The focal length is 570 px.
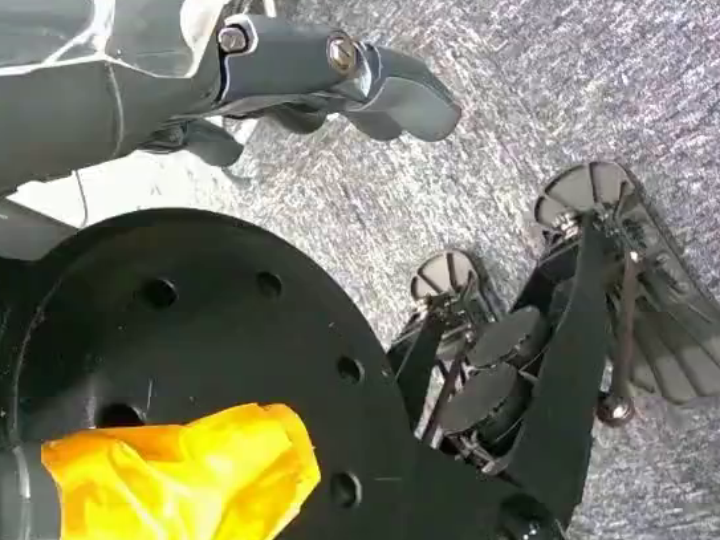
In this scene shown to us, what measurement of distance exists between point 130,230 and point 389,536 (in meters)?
0.10

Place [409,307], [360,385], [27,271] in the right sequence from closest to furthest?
[27,271] → [360,385] → [409,307]

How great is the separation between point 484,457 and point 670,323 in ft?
0.91

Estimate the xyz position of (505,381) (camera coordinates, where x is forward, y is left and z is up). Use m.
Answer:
(0.301, -0.074, -0.058)

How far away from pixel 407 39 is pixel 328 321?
54.4cm

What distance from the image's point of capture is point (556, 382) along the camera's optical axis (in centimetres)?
30.6

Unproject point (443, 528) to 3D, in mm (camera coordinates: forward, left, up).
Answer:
(203, -29, -91)

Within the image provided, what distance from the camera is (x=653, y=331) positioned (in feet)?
1.60

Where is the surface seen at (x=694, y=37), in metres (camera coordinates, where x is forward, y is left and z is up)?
(0.469, -0.260, 0.182)

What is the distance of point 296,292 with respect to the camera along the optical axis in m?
0.15

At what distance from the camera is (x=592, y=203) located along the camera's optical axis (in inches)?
20.01

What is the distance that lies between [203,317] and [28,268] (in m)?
0.04

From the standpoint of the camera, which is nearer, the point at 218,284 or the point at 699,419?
the point at 218,284

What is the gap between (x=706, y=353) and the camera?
0.47m

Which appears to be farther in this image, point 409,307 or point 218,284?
point 409,307

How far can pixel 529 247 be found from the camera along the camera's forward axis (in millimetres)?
564

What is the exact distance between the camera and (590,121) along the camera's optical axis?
1.705ft

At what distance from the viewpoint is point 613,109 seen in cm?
50.8

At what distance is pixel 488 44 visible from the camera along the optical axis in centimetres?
56.9

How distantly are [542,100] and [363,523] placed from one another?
1.618 feet

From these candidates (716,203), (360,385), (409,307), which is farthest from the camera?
(409,307)

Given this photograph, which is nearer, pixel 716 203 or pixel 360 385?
pixel 360 385

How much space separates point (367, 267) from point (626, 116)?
12.29 inches
